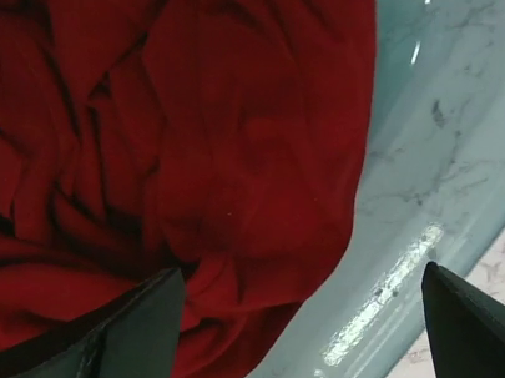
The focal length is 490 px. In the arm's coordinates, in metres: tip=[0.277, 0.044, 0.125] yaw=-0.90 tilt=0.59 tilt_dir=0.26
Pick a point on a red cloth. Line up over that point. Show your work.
Red cloth: pixel (137, 92)
Where the gripper would land: (262, 212)
Gap right in the image ≈ -0.044 m
Gap up in the image ≈ 0.052 m
Image right, in the arm's axes = (cos(yaw), sin(yaw)) = (cos(-0.90), sin(-0.90)) = (0.622, -0.783)
Image up, in the arm's axes = (-sin(yaw), cos(yaw)) = (0.783, 0.622)
Move = gap right × image right + gap up × image up = -0.044 × (0.622, -0.783) + 0.052 × (0.783, 0.622) = (0.013, 0.067) m
Target = tip + move = (0.277, 0.044) + (0.013, 0.067) = (0.290, 0.111) m
Length of the move = √(0.013² + 0.067²) = 0.068 m
Lined up before the move (within 0.02 m)? 0.068 ≥ 0.02, so no
